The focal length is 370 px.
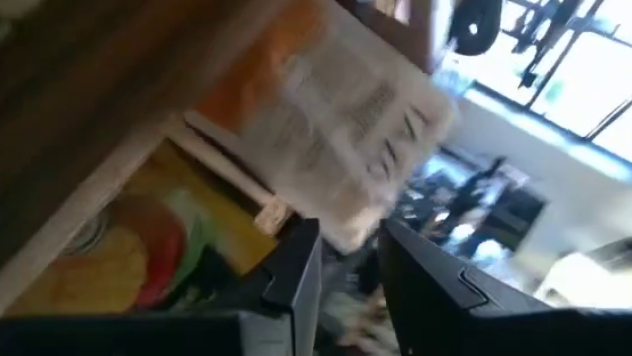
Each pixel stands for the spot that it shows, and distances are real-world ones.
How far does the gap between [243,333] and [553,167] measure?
148.57 inches

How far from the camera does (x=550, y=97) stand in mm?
3063

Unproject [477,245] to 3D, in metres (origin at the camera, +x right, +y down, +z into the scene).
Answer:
(1.418, 0.593, 3.233)

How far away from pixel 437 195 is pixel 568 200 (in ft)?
3.805

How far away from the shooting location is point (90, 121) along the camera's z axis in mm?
80

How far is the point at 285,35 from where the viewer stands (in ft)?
0.378

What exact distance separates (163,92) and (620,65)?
354.4cm

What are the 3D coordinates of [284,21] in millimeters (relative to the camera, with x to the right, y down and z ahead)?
(-10, -49, 115)

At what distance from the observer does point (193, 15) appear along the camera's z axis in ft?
0.273

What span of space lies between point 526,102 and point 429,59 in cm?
352.9

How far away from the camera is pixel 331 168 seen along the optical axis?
0.423ft

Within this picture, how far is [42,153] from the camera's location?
0.262 ft

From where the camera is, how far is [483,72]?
3177 mm

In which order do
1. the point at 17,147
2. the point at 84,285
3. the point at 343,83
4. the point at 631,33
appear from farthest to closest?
the point at 631,33
the point at 343,83
the point at 84,285
the point at 17,147

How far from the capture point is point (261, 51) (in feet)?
0.374

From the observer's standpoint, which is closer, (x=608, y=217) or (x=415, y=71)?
(x=415, y=71)

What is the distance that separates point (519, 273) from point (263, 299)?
4325mm

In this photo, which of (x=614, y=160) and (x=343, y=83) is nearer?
(x=343, y=83)

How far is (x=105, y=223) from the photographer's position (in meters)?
0.105

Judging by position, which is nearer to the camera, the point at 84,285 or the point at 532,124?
the point at 84,285

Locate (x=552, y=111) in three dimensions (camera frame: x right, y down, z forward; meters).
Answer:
(2.015, -0.567, 3.094)

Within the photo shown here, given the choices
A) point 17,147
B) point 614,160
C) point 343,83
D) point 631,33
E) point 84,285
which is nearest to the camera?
point 17,147

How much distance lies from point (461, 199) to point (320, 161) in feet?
10.951
